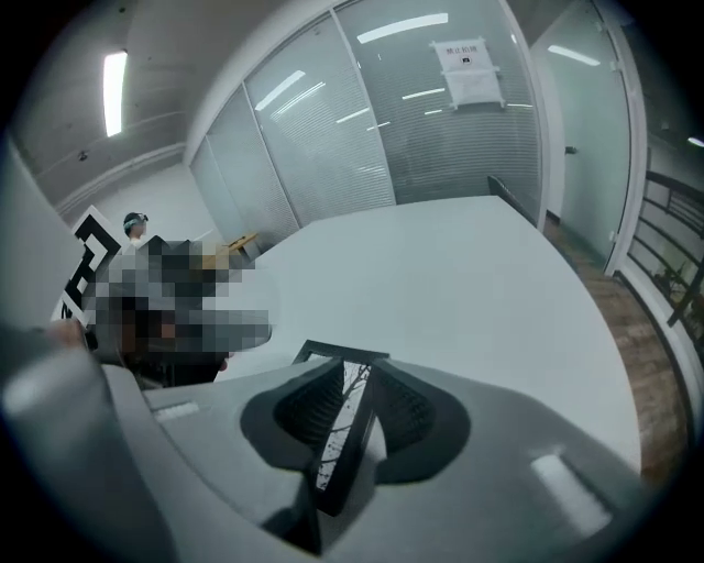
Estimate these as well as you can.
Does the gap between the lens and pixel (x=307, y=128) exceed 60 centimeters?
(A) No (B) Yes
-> B
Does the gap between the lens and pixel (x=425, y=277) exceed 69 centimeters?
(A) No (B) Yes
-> A
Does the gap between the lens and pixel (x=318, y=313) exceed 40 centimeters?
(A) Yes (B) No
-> B
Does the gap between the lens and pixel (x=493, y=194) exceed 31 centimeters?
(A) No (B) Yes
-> B
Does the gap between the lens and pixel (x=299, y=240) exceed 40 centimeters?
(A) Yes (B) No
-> A
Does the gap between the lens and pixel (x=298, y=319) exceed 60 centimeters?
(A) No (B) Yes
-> A
